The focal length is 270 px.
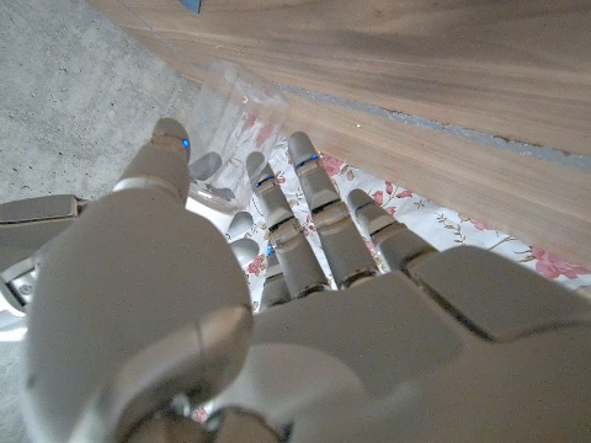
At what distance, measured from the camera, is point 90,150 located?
24.17 inches

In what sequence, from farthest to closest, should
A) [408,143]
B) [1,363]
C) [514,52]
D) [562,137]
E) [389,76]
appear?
[1,363], [408,143], [389,76], [562,137], [514,52]

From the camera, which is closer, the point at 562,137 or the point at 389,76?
the point at 562,137

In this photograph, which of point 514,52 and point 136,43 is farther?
point 136,43

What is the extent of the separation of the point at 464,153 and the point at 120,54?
27.63 inches

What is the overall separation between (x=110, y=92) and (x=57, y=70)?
104 mm

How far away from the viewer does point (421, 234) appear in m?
0.491

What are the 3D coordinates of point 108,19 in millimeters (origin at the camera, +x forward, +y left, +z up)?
(547, 403, 402)

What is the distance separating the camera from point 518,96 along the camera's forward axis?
168mm

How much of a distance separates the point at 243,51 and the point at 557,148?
11.32 inches

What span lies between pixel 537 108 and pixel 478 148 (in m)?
0.074

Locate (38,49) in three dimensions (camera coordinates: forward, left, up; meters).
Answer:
(0.483, 0.510, 0.315)

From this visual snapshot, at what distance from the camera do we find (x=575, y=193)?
0.758 feet

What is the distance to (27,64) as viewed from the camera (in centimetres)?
47.8

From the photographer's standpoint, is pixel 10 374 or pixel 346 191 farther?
pixel 10 374

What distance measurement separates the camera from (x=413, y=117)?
0.252 metres

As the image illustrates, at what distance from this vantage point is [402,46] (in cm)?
17.7

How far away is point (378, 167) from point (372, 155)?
48 mm

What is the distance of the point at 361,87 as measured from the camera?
25.1 centimetres

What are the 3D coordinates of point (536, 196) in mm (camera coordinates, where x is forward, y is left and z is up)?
(269, -203, 19)

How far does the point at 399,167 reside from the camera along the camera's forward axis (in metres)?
0.407

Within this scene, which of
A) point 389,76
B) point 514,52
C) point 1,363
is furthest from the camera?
point 1,363

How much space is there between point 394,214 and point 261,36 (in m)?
0.364
